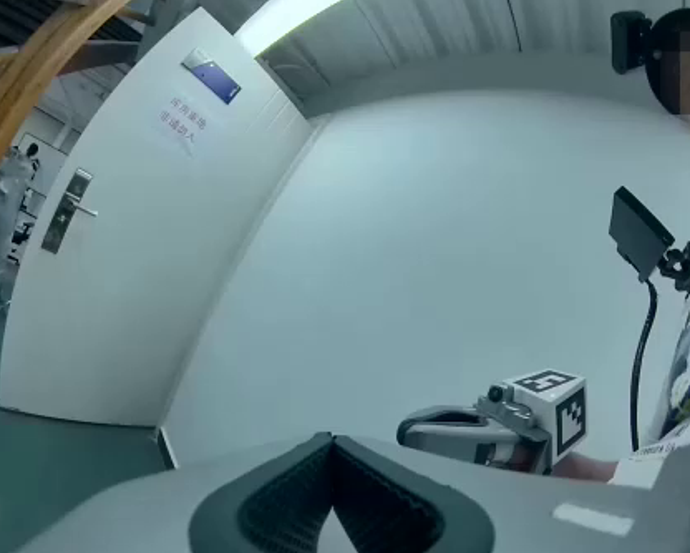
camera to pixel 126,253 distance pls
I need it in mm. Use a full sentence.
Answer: Pixel 126,253 has a depth from the camera of 835 millimeters.
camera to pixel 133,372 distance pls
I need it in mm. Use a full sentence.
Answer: Pixel 133,372 has a depth from the camera of 920 millimeters.
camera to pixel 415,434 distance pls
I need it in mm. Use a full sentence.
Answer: Pixel 415,434 has a depth from the camera of 180 millimeters.
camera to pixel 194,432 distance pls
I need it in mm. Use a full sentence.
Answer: Pixel 194,432 has a depth from the camera of 918 millimeters.
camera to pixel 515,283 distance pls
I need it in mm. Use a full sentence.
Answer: Pixel 515,283 has a depth from the camera of 643 millimeters.
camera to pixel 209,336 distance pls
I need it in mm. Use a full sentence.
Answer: Pixel 209,336 has a depth from the camera of 1097 millimeters.
